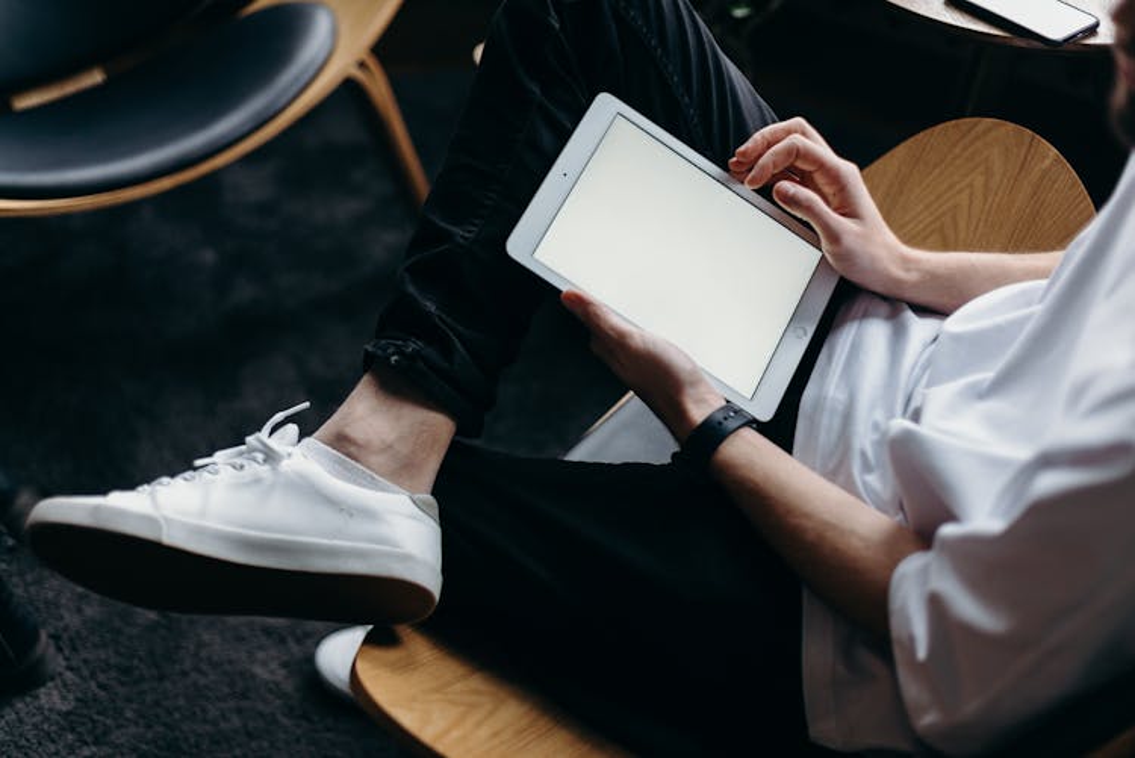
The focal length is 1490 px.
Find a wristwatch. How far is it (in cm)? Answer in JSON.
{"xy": [712, 436], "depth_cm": 103.0}
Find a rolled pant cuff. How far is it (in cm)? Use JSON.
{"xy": [424, 380], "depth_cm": 108.0}
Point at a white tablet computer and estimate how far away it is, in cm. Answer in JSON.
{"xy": [680, 251], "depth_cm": 113.5}
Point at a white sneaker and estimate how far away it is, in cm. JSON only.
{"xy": [254, 536], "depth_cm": 103.1}
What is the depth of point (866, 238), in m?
1.138
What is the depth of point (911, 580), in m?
0.917
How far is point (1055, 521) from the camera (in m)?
0.841
